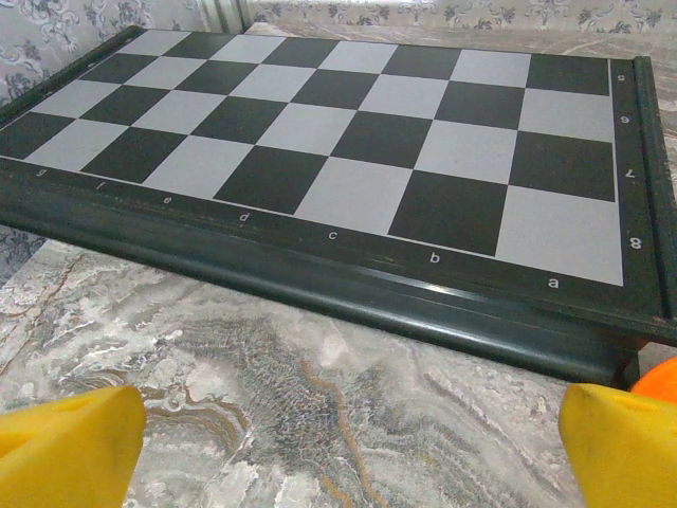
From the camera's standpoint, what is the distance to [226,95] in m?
0.239

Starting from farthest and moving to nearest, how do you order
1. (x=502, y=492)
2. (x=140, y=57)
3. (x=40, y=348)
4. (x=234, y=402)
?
(x=140, y=57) → (x=40, y=348) → (x=234, y=402) → (x=502, y=492)

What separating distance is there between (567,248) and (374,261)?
0.224 feet

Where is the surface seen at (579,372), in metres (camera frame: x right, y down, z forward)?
(0.086, 0.043, 0.150)

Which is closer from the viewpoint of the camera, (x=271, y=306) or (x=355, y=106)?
(x=271, y=306)

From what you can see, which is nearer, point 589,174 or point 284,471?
point 284,471

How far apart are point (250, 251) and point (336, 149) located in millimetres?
63

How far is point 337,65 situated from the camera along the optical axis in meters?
0.251

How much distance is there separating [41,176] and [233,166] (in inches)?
3.93

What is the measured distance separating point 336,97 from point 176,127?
0.290ft

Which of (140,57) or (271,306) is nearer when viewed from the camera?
(271,306)

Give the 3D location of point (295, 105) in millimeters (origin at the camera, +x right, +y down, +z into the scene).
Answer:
(-26, -81, 225)

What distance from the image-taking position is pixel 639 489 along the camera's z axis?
0.230ft

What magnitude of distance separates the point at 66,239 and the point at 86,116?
0.239ft

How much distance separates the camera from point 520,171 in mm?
174

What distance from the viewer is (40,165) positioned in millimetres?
211

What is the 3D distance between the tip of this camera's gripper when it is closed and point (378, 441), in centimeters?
6.7

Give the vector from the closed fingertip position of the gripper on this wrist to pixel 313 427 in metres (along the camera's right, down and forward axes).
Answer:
(-0.013, 0.030, 0.063)

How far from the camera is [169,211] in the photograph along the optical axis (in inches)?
7.17

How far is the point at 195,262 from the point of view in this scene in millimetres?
198

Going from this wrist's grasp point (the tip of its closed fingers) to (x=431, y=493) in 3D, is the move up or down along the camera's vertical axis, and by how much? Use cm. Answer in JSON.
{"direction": "down", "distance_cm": 4.5}

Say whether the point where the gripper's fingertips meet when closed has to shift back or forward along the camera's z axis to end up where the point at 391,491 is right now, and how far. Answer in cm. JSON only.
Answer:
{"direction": "forward", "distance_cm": 4.7}

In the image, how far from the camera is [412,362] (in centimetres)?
16.9

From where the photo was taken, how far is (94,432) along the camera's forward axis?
7.8 centimetres

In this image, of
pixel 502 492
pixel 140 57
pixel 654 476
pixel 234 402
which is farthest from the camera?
pixel 140 57

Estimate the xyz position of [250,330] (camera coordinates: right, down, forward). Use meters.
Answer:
(-0.042, 0.034, 0.185)

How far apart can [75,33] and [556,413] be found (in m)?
0.377
